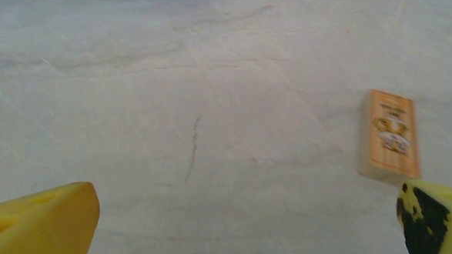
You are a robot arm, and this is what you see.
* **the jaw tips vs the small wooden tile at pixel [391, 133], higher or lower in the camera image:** Lower.
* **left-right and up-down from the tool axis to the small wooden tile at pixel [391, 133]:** 3.5 in to the right / 1.5 in down.
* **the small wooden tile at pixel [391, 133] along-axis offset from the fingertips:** 3.4 in.
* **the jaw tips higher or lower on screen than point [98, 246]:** Higher.
